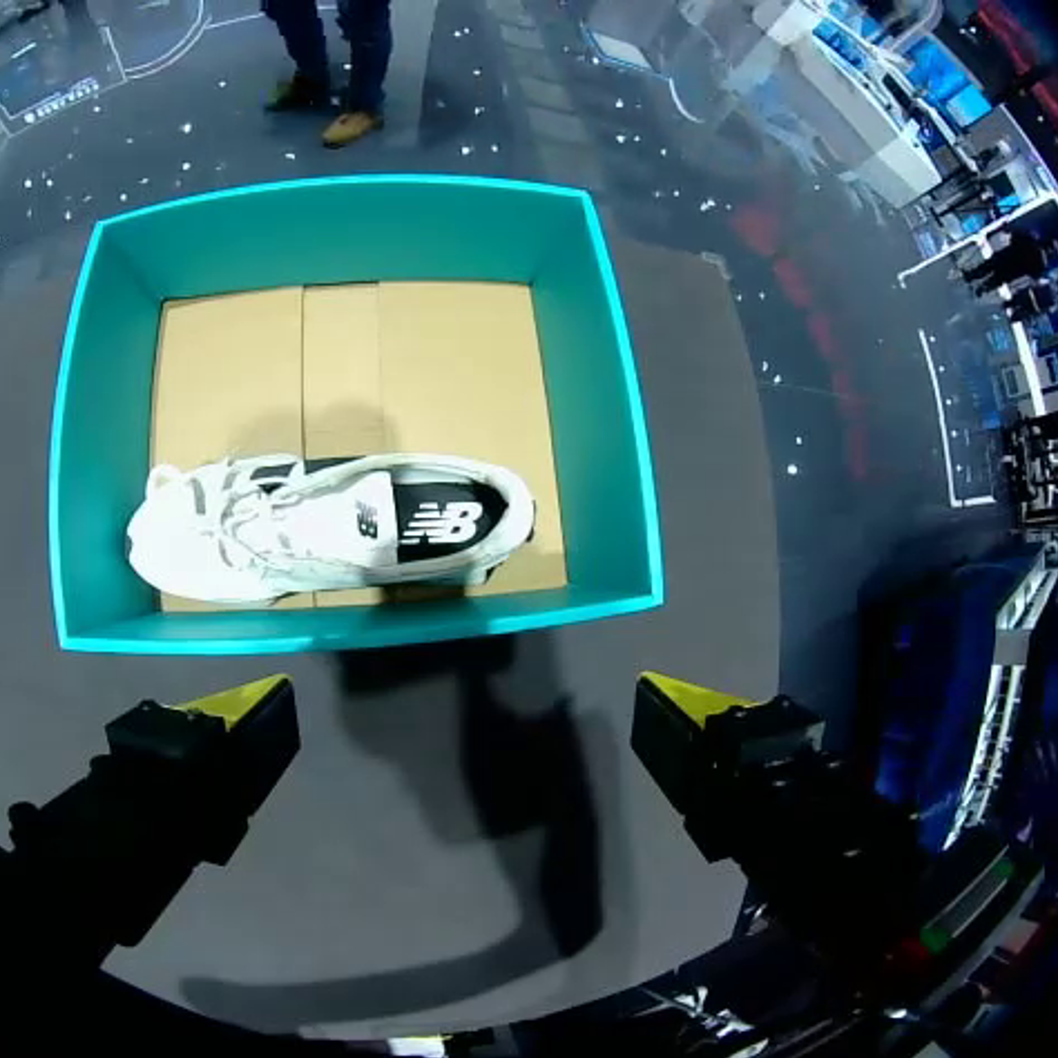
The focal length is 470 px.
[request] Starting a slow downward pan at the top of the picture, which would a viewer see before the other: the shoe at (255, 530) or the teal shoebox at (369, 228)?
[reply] The teal shoebox.
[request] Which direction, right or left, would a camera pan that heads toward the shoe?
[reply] Left.
